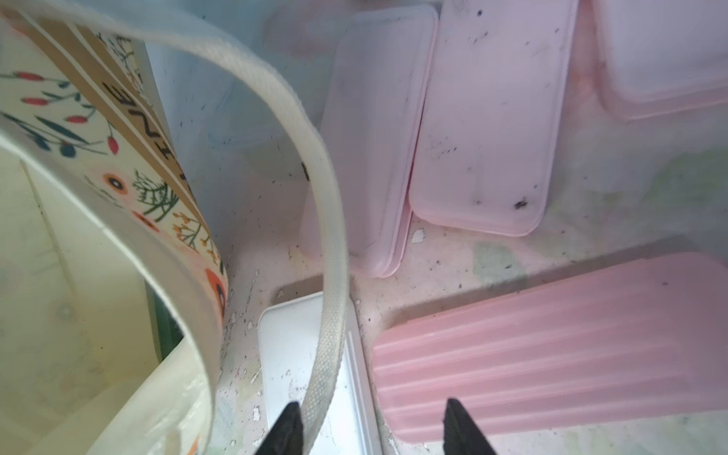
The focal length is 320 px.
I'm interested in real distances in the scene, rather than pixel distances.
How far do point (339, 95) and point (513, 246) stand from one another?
7.09 inches

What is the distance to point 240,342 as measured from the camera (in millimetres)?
333

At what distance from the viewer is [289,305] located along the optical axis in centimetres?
28.1

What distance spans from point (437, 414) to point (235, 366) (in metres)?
0.212

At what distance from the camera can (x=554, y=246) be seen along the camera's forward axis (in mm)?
218

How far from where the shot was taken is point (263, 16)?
37.9 cm

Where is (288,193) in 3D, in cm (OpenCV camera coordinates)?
(-7.6, -3.1, 32.9)

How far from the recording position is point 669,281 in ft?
0.612

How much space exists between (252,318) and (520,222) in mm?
261

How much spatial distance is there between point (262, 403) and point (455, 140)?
0.919 feet

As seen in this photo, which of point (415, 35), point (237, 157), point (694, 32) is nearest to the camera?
point (694, 32)

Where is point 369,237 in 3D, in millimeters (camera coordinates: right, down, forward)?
(5, 8, 250)

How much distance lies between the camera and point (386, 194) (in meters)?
0.248

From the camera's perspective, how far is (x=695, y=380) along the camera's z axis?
168 millimetres

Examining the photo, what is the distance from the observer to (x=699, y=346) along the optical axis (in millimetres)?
172

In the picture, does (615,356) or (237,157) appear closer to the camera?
(615,356)

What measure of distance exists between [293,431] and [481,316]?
0.563ft

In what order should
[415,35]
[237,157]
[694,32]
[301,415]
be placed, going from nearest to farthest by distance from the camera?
[301,415], [694,32], [415,35], [237,157]

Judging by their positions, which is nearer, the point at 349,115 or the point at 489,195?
the point at 489,195

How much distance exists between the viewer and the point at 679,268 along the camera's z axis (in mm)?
186

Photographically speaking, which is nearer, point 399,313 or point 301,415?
point 301,415

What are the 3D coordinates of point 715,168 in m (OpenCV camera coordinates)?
(0.203, -0.032, 0.187)

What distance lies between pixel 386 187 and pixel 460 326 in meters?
0.108
